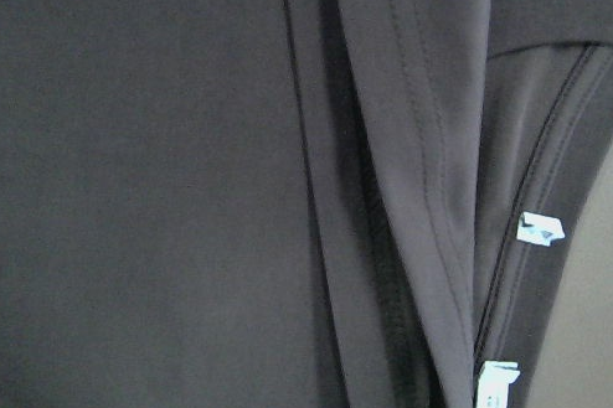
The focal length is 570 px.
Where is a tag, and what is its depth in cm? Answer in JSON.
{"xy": [540, 230], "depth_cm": 17.8}
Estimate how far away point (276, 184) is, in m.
0.163
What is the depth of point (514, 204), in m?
0.177
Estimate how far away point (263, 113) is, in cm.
15.9
